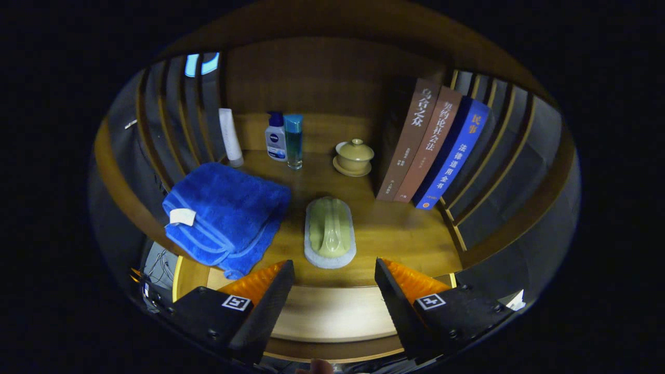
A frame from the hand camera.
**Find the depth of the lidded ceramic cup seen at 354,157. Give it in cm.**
33.2 cm

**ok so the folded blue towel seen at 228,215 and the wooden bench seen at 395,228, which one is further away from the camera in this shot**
the wooden bench

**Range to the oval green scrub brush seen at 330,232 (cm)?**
20.7 cm

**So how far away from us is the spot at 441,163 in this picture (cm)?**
23.7 cm

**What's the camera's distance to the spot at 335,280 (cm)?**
20.7 cm

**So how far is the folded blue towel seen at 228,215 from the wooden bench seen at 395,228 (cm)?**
26.6 cm

